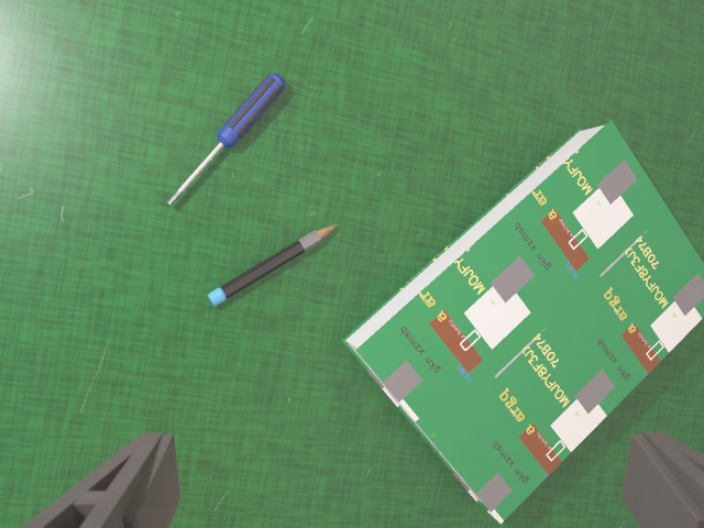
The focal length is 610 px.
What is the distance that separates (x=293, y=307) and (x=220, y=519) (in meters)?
0.146

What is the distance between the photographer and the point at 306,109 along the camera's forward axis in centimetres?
40.1

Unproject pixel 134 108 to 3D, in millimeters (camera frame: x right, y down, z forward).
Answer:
(-132, -95, 372)

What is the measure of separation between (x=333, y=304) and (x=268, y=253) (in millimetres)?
56

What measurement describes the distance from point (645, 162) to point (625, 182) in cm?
6.1

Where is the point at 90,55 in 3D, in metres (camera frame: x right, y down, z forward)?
(-0.156, -0.124, 0.364)

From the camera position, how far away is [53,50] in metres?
0.358

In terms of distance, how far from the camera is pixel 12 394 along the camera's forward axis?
36.2 cm

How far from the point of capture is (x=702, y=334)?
499 mm

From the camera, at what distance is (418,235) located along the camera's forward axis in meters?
0.427

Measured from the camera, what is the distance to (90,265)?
0.370m

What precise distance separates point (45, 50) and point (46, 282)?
136mm

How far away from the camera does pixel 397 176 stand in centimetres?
42.1

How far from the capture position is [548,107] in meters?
0.450
